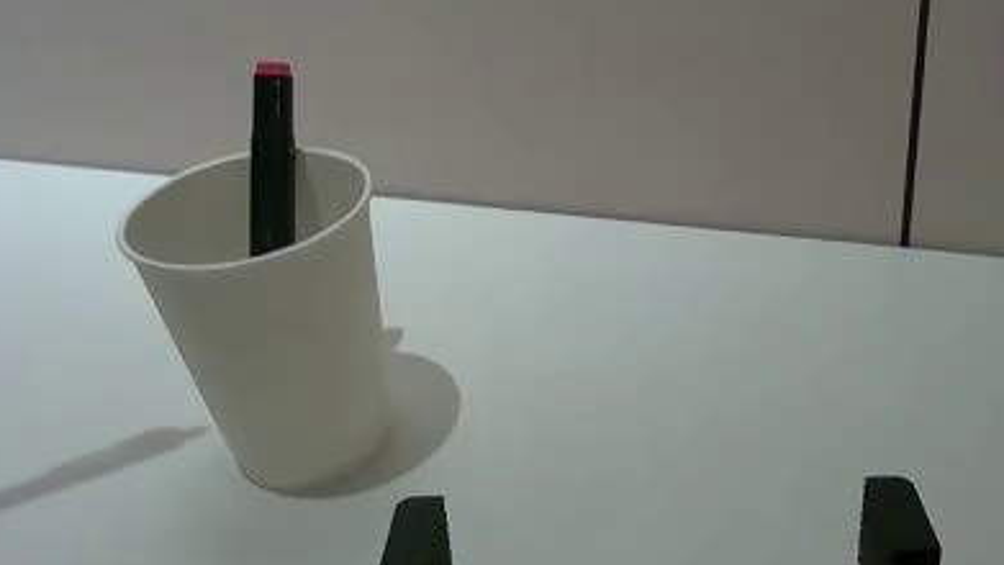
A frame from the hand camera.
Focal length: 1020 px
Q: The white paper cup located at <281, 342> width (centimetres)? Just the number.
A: 7.3
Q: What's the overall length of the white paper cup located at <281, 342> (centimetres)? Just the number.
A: 13.2
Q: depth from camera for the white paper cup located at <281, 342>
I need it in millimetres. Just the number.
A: 354
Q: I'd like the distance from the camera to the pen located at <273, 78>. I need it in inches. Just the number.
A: 15.5
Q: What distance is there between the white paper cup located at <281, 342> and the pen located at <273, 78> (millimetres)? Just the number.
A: 107
